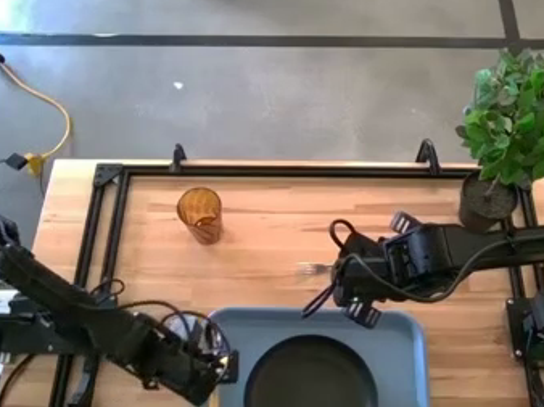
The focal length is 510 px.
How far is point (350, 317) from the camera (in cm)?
77.0
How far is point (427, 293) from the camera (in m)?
0.616
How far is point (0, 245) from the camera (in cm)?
71.6
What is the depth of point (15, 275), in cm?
65.8
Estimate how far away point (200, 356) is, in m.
0.873
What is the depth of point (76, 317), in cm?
68.9
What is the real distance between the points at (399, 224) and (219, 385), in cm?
38.7
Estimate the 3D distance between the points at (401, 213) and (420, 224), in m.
0.034
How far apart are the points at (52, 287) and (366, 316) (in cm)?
44.1
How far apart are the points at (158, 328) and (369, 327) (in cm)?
31.1
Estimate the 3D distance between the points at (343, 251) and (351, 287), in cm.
10.8
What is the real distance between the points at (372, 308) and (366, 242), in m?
0.105
